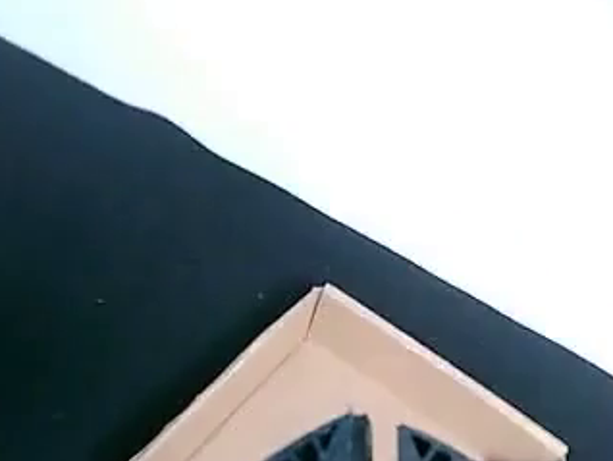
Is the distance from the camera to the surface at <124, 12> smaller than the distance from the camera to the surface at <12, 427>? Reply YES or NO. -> NO.
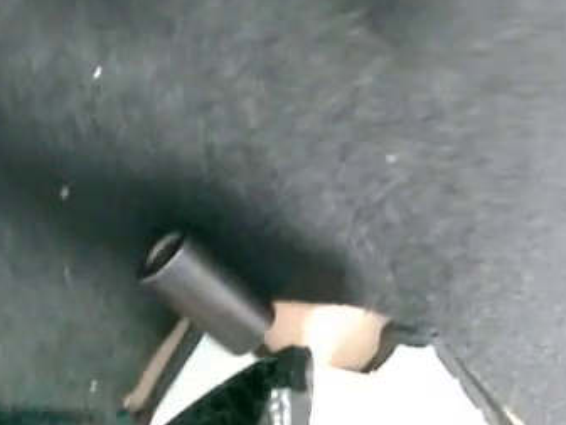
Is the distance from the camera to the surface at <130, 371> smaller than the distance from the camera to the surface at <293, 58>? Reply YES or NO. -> NO.
